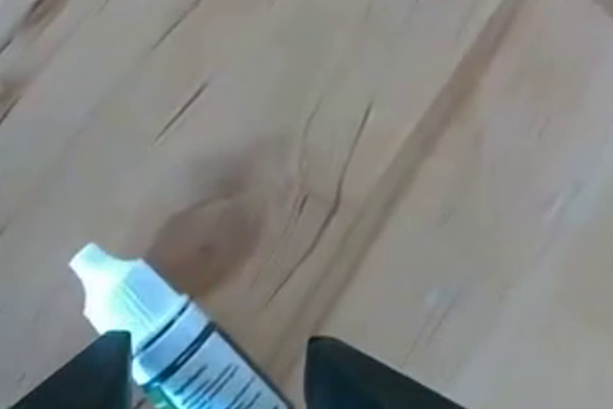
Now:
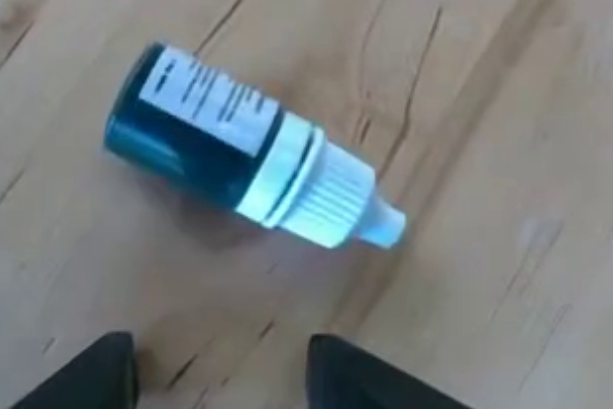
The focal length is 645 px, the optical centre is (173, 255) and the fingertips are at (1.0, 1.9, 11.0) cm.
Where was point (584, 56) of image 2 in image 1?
[484, 151]
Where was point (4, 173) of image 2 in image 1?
out of view
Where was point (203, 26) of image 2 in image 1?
[170, 109]
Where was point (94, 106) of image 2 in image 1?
[72, 171]
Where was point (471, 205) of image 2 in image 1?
[387, 270]
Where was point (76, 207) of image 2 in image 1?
[52, 259]
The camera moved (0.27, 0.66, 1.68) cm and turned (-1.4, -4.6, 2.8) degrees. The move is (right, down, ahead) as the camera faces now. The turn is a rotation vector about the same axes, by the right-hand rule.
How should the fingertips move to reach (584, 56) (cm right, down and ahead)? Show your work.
In image 1: (484, 151)
Lens distortion: small
Without the rotation = (484, 151) rotated by (1.4, 4.6, -2.8) degrees = (546, 113)
Disparity in y = 113 - 56 = 57 px
Pixels from centre = 113 - 255 = -142 px
Depth = (focal length × move down - pixels from centre × move ahead) / disparity = (645 × 0.66 - (-142) × 1.68) / 57 = (425.7 - (-238.56)) / 57 = 664.26 / 57 = 11.7 cm
Right of the camera = (x - centre x) × depth / focal length = (584 - 173) × 11.7 / 645 = 7.5 cm
Down from the camera = (y - centre y) × depth / focal length = (56 - 255) × 11.7 / 645 = -3.6 cm
From the fingertips = (right, down, depth) - fingertips = (7.5, -3.6, 11.7) - (1.0, 1.9, 11.0) = (6.5, -5.5, 0.7) cm
Would the fingertips close on that exact spot? no
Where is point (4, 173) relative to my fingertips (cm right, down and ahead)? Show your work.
In image 1: out of view, so can't triangulate
Depth by eye ≈ 10.5 cm
Right of the camera = (x - centre x) × depth / focal length = (4 - 173) × 10.5 / 645 = -2.8 cm
Down from the camera = (y - centre y) × depth / focal length = (173 - 255) × 10.5 / 645 = -1.3 cm
From the fingertips = (right, down, depth) - fingertips = (-2.8, -1.3, 10.5) - (1.0, 1.9, 11.0) = (-3.8, -3.2, -0.5) cm
Would the fingertips close on that exact spot? no
